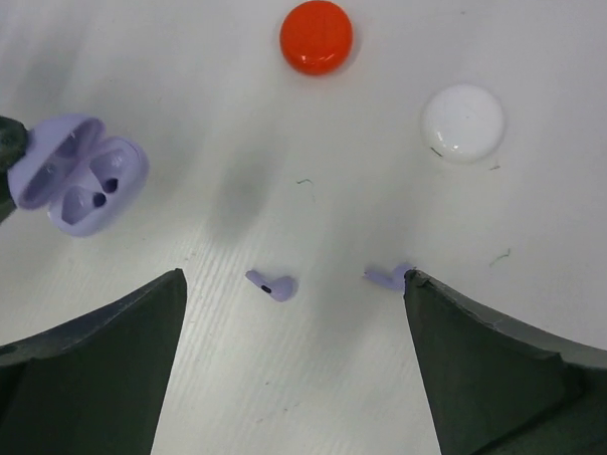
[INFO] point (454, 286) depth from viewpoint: 25.0 centimetres
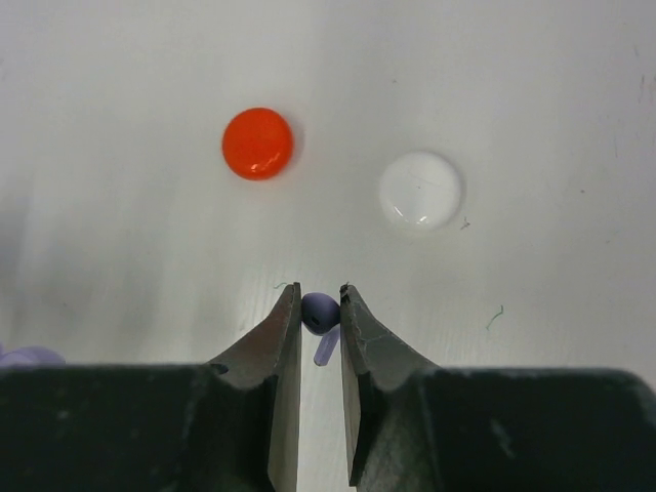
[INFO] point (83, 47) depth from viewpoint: 31.9 centimetres
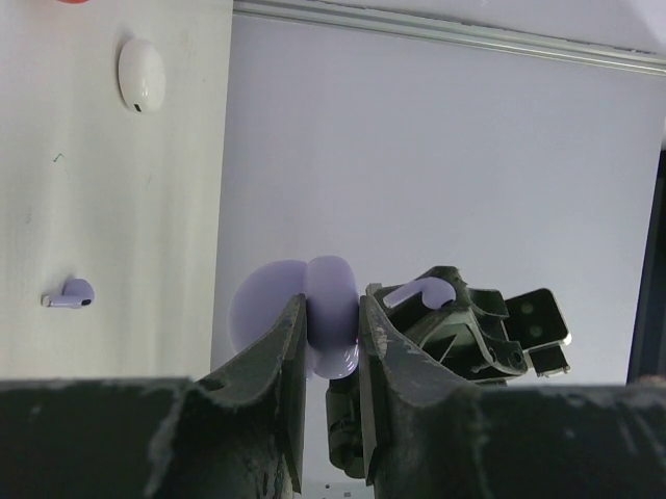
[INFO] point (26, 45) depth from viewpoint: 17.3 centimetres
